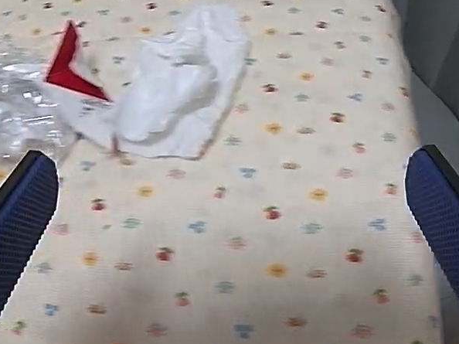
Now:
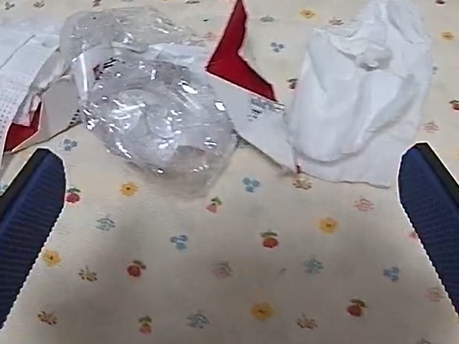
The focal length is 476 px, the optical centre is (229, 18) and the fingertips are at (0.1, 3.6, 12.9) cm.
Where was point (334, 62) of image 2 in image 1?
[155, 64]
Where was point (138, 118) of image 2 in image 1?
out of view
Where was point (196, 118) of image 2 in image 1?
[38, 118]
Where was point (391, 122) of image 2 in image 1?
[190, 105]
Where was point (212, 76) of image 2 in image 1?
[51, 85]
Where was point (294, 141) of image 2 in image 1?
[114, 129]
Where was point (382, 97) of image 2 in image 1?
[183, 86]
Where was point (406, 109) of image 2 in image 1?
[207, 94]
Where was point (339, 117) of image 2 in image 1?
[156, 107]
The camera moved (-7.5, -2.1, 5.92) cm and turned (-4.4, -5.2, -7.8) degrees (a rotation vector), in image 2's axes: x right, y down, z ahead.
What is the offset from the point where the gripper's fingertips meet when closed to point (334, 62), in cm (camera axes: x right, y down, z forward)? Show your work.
In image 1: (155, 64)
Lens distortion: small
Without the rotation = (155, 64) rotated by (4.4, 5.2, 7.8) degrees = (196, 20)
Disparity in x = 196 - 334 = -138 px
Pixels from centre = 196 - 229 = -33 px
Depth = (focal length · move right - pixels from centre · move ahead) / disparity = (476 · (-7.5) - (-33) · 5.92) / (-138) = (-3570 - (-195.36)) / (-138) = -3374.64 / (-138) = 24.5 cm
Right of the camera = (x - centre x) · depth / focal length = (334 - 229) · 24.5 / 476 = 5.4 cm
Down from the camera = (y - centre y) · depth / focal length = (62 - 18) · 24.5 / 476 = 2.3 cm
Offset = (right, down, depth) - fingertips = (5.4, 2.3, 24.5) - (0.1, 3.6, 12.9) = (5.3, -1.3, 11.6) cm
Between the fingers? no
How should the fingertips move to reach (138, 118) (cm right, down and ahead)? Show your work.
In image 1: out of view, so can't triangulate
Depth by eye ≈ 19.3 cm
Right of the camera ≈ -3.8 cm
Down from the camera ≈ 4.2 cm
Offset = (right, down, depth) - fingertips = (-3.8, 4.2, 19.3) - (0.1, 3.6, 12.9) = (-3.9, 0.6, 6.4) cm
Between the fingers? no
